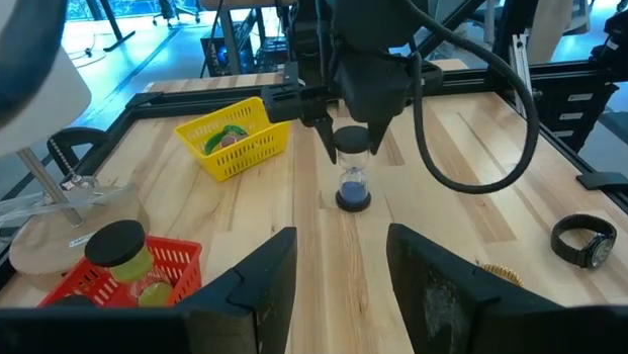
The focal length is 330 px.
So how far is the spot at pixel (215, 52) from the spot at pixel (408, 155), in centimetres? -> 230.7 centimetres
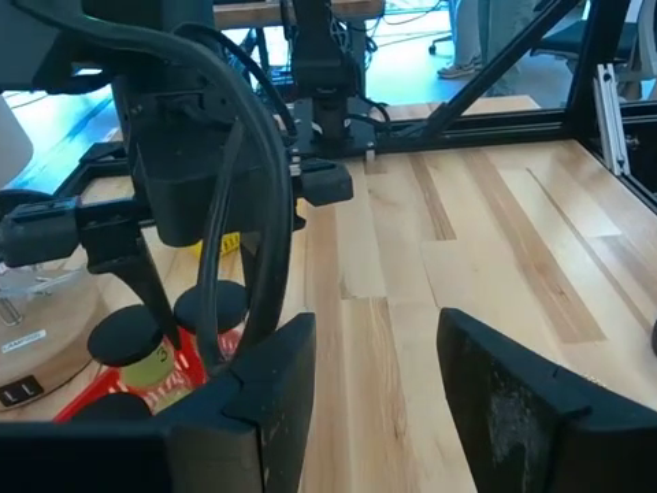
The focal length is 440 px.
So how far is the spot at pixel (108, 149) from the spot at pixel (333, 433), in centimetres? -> 58.9 centimetres
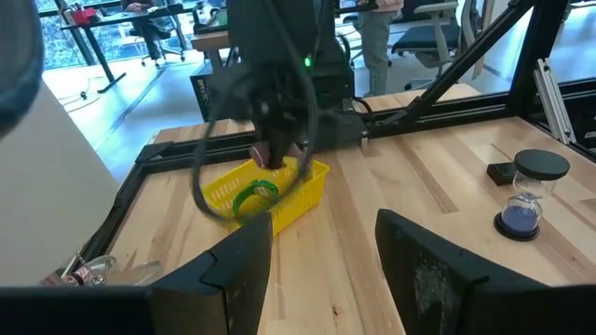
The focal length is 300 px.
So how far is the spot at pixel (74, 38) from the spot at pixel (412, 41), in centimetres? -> 393.8 centimetres
